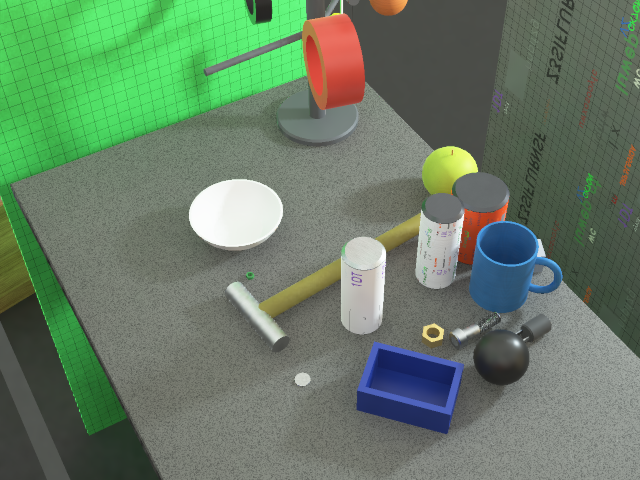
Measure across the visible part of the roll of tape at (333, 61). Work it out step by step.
Physical span ~ 10.8 cm
Endpoints: (325, 17), (342, 105)
Span in pixels = sqrt((342 - 325)**2 + (105 - 17)**2) = 90 px
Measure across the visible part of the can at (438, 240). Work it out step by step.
Physical span ~ 5.1 cm
Endpoints: (419, 238), (459, 244)
Span in pixels = sqrt((459 - 419)**2 + (244 - 238)**2) = 40 px
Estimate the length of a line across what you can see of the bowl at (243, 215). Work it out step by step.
Physical span ~ 12.8 cm
Endpoints: (189, 215), (282, 215)
Span in pixels = 282 - 189 = 93 px
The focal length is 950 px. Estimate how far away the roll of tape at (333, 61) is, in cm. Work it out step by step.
Depth = focal length * physical span / span in pixels = 950 * 10.8 / 90 = 114.0 cm
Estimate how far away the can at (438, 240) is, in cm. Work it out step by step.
Depth = focal length * physical span / span in pixels = 950 * 5.1 / 40 = 121.1 cm
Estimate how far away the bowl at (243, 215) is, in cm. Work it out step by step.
Depth = focal length * physical span / span in pixels = 950 * 12.8 / 93 = 130.8 cm
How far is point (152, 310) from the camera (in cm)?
123.6
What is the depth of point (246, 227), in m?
1.329
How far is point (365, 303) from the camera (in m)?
1.154
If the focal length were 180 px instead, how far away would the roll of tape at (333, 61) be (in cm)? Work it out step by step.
Depth = focal length * physical span / span in pixels = 180 * 10.8 / 90 = 21.6 cm
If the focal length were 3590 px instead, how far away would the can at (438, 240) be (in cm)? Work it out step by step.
Depth = focal length * physical span / span in pixels = 3590 * 5.1 / 40 = 457.7 cm
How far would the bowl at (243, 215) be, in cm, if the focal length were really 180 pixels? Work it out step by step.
Depth = focal length * physical span / span in pixels = 180 * 12.8 / 93 = 24.8 cm
